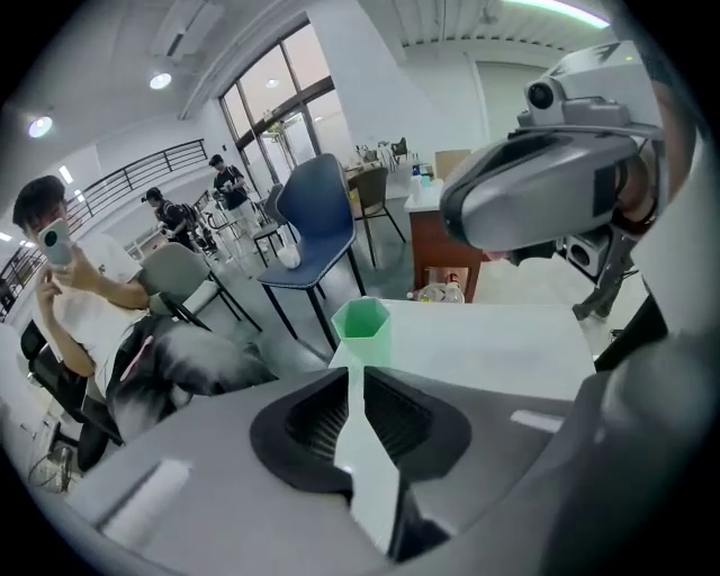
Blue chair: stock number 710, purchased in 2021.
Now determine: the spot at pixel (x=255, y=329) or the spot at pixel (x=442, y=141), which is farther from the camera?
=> the spot at pixel (x=442, y=141)
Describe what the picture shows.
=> A fisheye view from a gripper shows a green hexagonal container by a white surface, a robotic device on the right, and people and chairs in a bright room.
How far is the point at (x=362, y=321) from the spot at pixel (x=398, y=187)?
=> 3.138 m
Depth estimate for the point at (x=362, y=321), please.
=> 0.236 m
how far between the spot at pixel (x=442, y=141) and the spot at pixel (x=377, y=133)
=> 1.134 m
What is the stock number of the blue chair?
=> 710
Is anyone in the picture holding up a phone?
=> Yes, a person on the left is holding up a phone.
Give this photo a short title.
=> Robot gripper in a bright room
